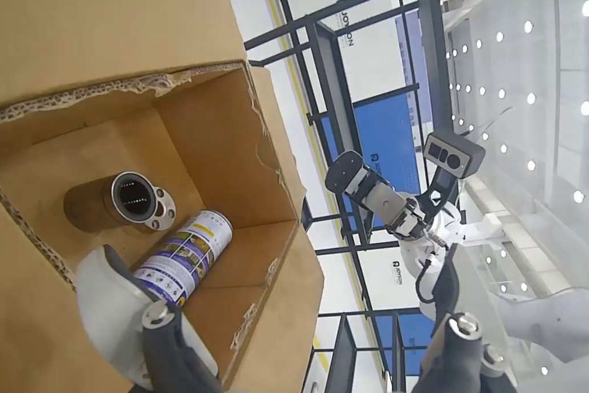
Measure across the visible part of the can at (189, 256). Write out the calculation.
Actual size ≈ 6.4 cm
Endpoints: (165, 239), (208, 270)
Size in pixels = √((208 − 165)² + (270 − 239)²) = 53 px
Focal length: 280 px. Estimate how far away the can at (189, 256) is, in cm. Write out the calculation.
Distance from the camera = focal length × actual size ÷ size in pixels = 280 × 6.4 ÷ 53 = 33.8 cm
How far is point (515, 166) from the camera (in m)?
4.96
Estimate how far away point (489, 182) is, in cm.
544.0
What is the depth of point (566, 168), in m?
4.00
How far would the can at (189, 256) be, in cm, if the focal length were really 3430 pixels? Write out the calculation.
Distance from the camera = focal length × actual size ÷ size in pixels = 3430 × 6.4 ÷ 53 = 414.2 cm
